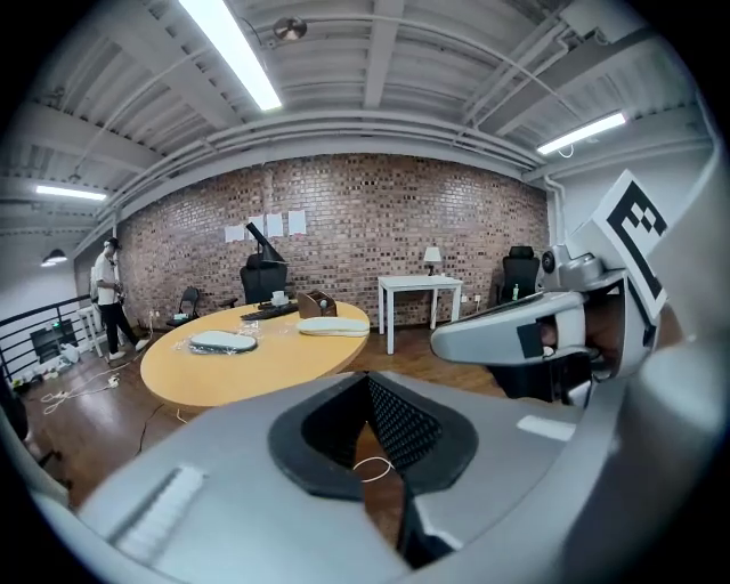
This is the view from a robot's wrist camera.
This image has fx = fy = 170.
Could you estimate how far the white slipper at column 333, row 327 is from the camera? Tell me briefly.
It's 2.0 ft away.
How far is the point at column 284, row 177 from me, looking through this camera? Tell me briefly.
The depth is 6.1 ft.
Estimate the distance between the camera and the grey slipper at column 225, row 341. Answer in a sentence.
The camera is 1.5 ft from the grey slipper at column 225, row 341.
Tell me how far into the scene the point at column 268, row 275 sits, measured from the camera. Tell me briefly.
Close to 5.7 ft.
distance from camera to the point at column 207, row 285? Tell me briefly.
6.5 ft or so.
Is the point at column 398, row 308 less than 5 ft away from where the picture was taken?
nope
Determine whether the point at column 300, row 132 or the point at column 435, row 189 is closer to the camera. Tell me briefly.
The nearer one is the point at column 300, row 132.
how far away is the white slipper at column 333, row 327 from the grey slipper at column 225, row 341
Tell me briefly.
Around 1.2 ft, point to point.
